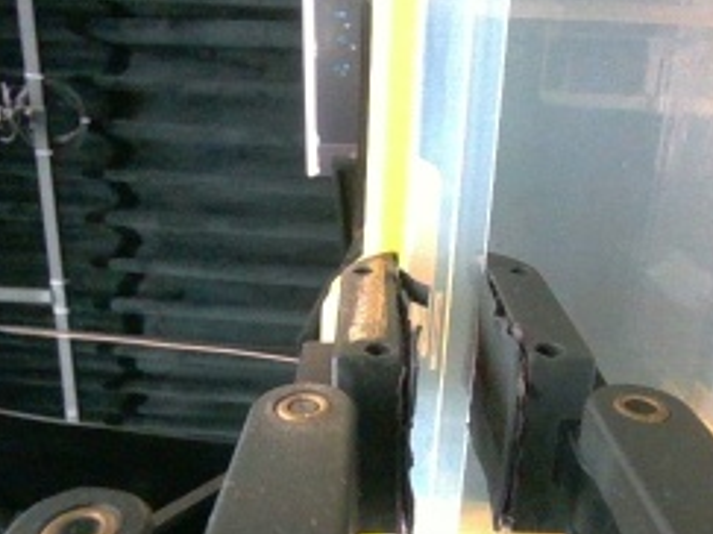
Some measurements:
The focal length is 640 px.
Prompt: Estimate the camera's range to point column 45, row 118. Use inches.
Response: It's about 81.0 inches away.

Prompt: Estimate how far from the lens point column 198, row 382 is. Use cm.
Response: 219.0 centimetres.

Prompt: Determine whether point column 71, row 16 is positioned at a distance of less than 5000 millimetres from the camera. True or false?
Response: True

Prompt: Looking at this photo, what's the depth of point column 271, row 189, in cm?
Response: 207.9 centimetres or so.

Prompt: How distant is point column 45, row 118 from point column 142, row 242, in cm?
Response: Around 48.3 centimetres, point to point.

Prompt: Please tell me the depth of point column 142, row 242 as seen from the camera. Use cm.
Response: The depth is 212.8 centimetres.

